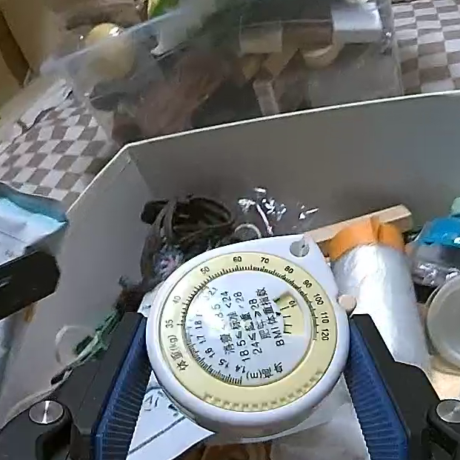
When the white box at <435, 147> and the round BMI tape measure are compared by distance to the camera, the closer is the round BMI tape measure.
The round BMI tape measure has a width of 0.048 m.
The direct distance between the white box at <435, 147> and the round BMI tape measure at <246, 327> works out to 0.226 m.
